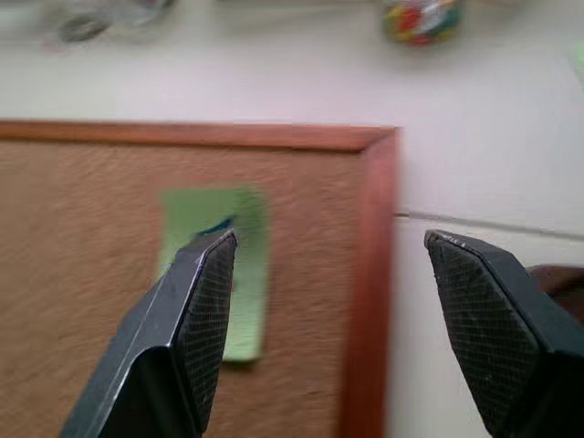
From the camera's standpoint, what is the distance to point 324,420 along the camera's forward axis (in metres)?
0.13

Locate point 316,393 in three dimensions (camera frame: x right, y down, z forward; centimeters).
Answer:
(1.1, 6.4, 13.1)

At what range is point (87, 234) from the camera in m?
0.19

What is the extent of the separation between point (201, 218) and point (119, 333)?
0.11 metres

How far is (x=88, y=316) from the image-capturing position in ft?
0.53

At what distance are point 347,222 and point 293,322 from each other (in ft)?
0.18

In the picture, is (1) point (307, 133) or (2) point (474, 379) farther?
(1) point (307, 133)

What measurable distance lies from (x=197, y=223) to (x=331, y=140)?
0.09m

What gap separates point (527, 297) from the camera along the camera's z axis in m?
0.06

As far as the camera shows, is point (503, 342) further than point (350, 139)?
No

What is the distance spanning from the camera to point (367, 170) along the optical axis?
18.4cm

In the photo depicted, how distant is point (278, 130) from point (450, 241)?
0.464 ft

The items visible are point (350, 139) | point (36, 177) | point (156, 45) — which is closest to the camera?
point (350, 139)

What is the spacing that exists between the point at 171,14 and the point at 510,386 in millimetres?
362

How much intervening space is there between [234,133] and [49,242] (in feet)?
0.39

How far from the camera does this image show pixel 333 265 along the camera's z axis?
16.0 cm

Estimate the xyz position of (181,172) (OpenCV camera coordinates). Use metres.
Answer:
(-0.060, -0.026, 0.204)

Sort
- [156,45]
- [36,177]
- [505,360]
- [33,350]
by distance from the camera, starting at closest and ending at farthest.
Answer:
[505,360] → [33,350] → [36,177] → [156,45]

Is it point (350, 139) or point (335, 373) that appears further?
point (350, 139)

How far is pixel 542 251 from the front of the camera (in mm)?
155

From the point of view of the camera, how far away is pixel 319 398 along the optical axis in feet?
0.43

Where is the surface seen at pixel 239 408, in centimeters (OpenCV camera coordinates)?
(-1.8, 7.0, 13.2)

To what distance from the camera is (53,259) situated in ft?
0.60
